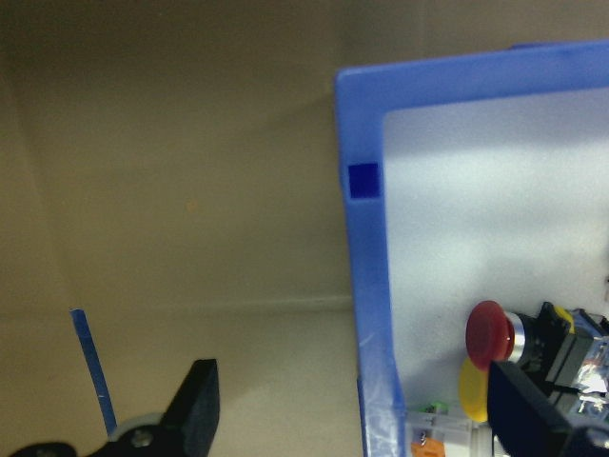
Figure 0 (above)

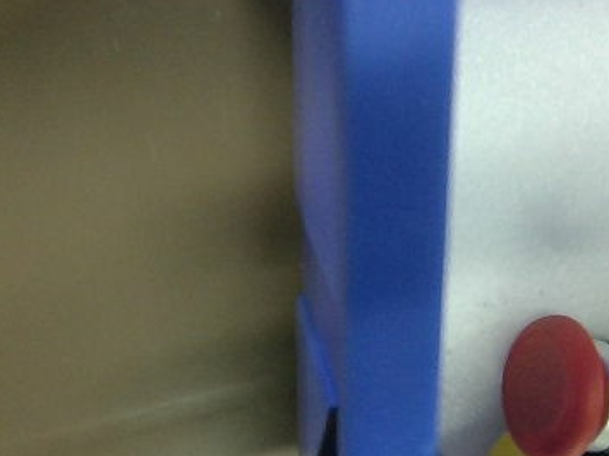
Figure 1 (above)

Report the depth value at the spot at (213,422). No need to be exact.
32 cm.
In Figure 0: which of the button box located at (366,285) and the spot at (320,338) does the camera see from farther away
The spot at (320,338).
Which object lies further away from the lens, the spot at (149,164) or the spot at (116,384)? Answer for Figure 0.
The spot at (116,384).
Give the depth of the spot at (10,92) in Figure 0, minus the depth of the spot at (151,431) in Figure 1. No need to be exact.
-6 cm.
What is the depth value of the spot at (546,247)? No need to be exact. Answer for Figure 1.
31 cm.
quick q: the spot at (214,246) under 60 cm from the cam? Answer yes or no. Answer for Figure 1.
Yes.
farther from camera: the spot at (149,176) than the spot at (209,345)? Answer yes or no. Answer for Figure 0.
No.
